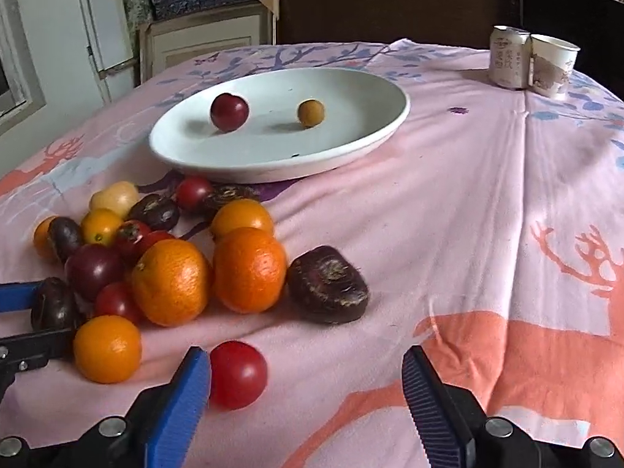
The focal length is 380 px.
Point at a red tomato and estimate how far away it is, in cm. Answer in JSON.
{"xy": [194, 189], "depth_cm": 27.1}
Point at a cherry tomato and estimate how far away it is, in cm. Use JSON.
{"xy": [238, 369], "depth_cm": 15.2}
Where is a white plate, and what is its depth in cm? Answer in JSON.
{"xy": [269, 148], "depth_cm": 34.2}
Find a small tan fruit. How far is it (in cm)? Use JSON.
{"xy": [310, 111], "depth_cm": 35.8}
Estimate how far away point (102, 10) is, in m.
1.17
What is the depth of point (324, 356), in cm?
17.7
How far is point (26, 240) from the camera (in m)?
0.29
